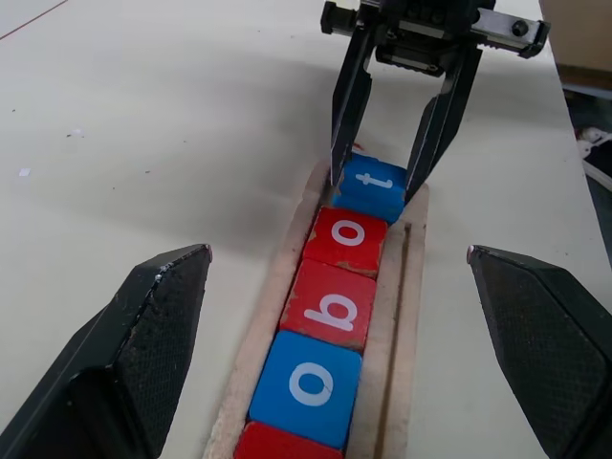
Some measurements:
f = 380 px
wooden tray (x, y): (x=401, y=316)
